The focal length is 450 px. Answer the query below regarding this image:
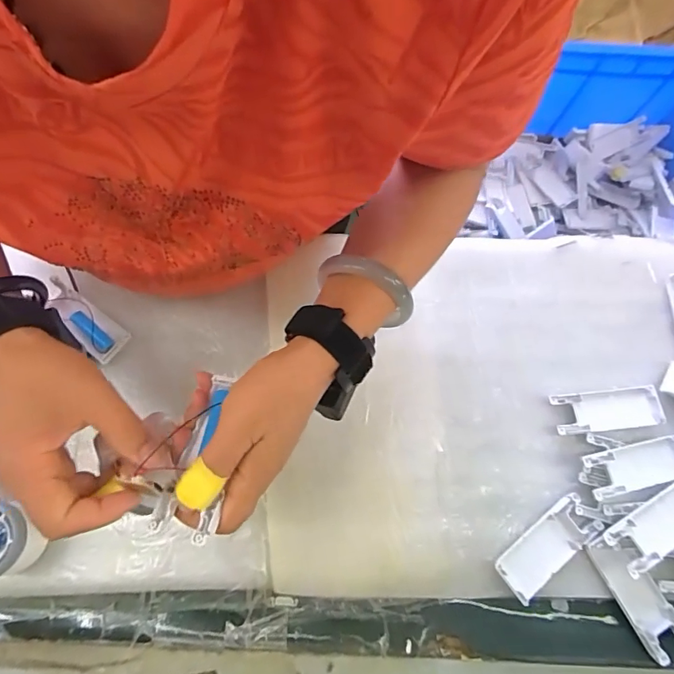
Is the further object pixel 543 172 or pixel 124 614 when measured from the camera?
pixel 543 172

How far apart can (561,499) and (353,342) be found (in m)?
0.295

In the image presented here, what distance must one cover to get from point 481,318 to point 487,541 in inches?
8.50

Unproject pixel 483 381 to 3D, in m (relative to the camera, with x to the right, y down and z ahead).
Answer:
(0.151, 0.045, 0.470)

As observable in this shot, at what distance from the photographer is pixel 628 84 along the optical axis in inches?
30.31

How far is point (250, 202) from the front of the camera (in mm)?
250

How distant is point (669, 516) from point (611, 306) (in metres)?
0.212

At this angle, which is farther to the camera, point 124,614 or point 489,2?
point 124,614

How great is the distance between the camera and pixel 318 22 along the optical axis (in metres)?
0.167

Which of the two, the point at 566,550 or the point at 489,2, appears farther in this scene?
the point at 566,550

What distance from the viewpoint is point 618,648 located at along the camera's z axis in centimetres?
41.3

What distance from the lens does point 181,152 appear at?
0.698ft

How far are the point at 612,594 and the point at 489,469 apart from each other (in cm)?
14.9

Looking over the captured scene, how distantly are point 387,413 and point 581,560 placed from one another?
0.726 feet

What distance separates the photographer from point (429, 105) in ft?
0.610

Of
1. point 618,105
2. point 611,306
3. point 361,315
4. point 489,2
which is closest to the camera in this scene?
point 489,2

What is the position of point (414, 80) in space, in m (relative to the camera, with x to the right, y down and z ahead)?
(0.031, -0.104, 0.180)

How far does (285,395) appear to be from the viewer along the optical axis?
0.270 m

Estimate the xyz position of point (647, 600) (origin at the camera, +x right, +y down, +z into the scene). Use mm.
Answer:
(283, 240, 425)

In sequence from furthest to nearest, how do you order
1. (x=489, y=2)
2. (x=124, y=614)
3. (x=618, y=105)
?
(x=618, y=105), (x=124, y=614), (x=489, y=2)

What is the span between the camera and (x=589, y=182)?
0.804 meters

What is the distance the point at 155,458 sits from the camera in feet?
0.886

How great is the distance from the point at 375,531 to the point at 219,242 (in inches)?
11.58
